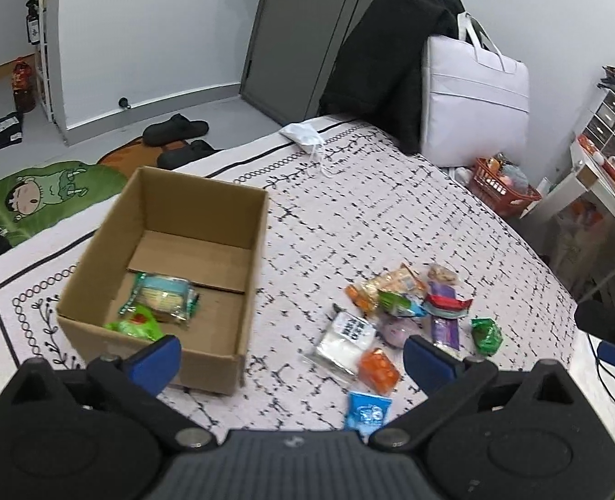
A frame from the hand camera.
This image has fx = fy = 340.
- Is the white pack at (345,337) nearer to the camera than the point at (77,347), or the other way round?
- the point at (77,347)
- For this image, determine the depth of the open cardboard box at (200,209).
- 38.9cm
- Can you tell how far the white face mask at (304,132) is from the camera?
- 58.8cm
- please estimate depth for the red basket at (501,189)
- 64.0cm
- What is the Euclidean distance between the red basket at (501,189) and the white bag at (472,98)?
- 21.2cm
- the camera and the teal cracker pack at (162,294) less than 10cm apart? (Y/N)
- N
